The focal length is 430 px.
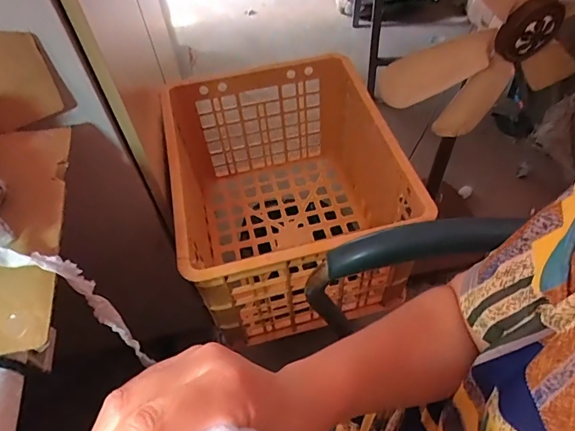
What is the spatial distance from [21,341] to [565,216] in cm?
37.5

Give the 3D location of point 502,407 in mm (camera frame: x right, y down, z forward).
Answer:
(146, 130, 287)

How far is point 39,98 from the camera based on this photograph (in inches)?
17.91

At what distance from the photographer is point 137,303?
37.08 inches

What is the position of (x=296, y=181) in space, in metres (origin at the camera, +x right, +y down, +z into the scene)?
(0.023, -0.083, 1.052)

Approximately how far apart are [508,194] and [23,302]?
1.407 metres

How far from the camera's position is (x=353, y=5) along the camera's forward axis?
194.7cm

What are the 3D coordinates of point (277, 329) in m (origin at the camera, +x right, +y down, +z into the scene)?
(-0.018, 0.212, 0.802)

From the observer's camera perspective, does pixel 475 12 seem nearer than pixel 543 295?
No

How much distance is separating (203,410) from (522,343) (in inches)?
8.13

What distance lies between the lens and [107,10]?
77.5 cm

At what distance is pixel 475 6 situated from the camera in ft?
2.348

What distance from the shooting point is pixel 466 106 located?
0.797m

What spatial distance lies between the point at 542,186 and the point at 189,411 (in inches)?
59.50

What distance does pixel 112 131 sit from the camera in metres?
0.533

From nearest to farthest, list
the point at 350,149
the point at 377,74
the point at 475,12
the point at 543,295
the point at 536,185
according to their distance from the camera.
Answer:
the point at 543,295 < the point at 475,12 < the point at 350,149 < the point at 536,185 < the point at 377,74

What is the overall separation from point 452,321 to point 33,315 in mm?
325

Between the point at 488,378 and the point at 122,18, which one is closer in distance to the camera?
the point at 488,378

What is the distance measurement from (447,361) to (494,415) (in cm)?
4.8

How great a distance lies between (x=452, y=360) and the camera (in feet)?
1.051

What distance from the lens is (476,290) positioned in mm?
324

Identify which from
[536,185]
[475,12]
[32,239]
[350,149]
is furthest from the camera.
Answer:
[536,185]
